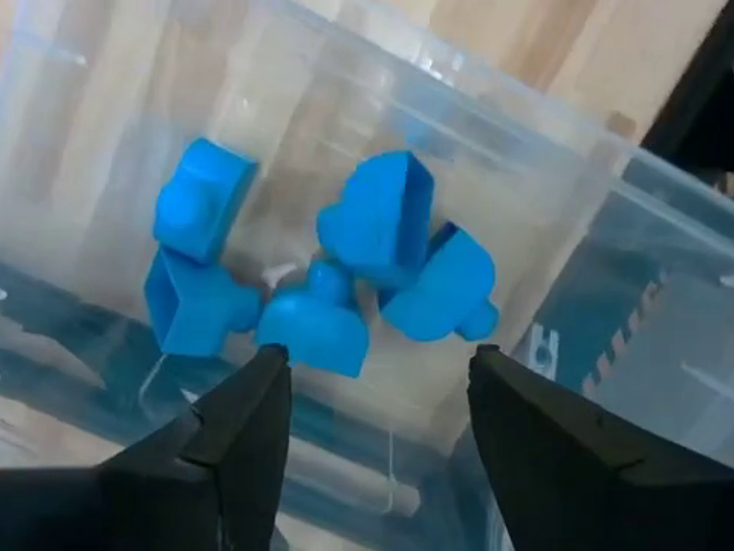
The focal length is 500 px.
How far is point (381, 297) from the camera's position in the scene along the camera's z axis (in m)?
0.283

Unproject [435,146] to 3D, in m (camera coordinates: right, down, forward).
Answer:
(0.039, -0.075, 0.290)

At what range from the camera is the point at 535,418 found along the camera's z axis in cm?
7.7

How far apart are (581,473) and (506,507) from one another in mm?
25

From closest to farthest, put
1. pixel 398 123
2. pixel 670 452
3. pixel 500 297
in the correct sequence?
pixel 670 452
pixel 398 123
pixel 500 297

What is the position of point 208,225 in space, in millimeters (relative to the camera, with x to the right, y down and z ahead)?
(-79, -25, 243)

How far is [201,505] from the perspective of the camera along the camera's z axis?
5.2cm

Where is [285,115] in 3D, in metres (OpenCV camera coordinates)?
(-0.047, -0.091, 0.281)

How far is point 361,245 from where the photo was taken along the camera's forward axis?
25.6 centimetres

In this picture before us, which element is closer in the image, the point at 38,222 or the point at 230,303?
the point at 230,303

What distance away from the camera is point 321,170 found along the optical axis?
0.950 ft

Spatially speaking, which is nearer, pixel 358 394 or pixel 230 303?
pixel 230 303

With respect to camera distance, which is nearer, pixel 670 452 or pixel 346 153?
pixel 670 452

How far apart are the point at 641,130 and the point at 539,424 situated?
0.274 metres

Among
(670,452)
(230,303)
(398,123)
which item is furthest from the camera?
(398,123)

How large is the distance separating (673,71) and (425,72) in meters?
0.220

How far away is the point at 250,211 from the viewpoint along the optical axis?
29.3 centimetres

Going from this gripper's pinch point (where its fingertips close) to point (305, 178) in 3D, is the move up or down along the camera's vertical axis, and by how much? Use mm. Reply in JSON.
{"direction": "up", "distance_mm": 77}

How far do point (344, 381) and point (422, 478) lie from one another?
7.6 cm

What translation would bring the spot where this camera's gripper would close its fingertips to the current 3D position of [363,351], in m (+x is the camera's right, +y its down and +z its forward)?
(-0.006, 0.022, 0.170)

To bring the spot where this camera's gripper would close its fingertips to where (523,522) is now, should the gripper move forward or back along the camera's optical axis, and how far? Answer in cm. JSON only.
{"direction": "back", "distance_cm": 2.8}

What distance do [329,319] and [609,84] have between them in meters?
0.204

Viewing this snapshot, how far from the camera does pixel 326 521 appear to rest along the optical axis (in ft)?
0.984

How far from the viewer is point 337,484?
310mm

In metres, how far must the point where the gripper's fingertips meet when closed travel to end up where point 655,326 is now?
0.154

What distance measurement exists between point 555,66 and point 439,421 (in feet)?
0.739

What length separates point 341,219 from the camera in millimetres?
259
